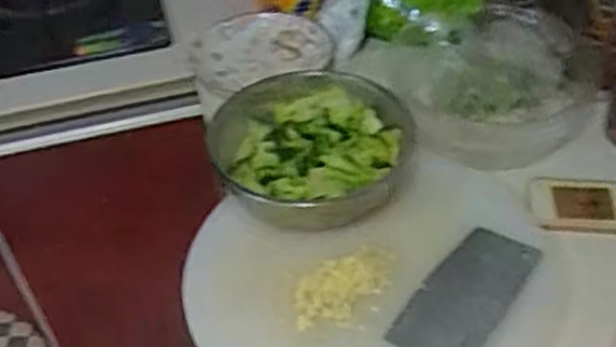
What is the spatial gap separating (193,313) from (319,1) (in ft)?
1.667

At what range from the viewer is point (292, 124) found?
0.884 m

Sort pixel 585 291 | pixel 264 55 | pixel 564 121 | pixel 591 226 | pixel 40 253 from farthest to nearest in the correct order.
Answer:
pixel 40 253, pixel 264 55, pixel 564 121, pixel 591 226, pixel 585 291

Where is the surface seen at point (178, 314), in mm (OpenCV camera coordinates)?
(-233, 255, 1369)

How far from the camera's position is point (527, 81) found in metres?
0.898

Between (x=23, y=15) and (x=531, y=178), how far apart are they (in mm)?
788

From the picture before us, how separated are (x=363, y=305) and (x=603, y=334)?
21.9cm

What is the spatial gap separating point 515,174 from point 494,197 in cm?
5.2

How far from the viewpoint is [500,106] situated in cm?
90.9

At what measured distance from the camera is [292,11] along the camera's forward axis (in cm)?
107.2

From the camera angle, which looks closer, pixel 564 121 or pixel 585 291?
pixel 585 291

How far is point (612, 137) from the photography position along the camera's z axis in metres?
0.875

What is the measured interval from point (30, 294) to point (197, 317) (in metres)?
0.733

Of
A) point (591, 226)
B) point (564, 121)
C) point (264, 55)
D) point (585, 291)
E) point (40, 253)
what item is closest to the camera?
point (585, 291)

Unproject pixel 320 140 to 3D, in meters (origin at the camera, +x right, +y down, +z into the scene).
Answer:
(0.014, -0.034, 0.837)

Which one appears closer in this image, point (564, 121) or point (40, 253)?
point (564, 121)

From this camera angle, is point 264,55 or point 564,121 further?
point 264,55

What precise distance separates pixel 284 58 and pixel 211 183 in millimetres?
275

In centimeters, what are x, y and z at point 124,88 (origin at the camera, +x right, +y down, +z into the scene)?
(-24.3, -11.0, 103.3)

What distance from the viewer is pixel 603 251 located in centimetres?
75.2

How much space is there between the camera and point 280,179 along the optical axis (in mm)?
810

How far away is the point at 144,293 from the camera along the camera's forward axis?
135.4 centimetres

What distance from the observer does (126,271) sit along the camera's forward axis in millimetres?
1333
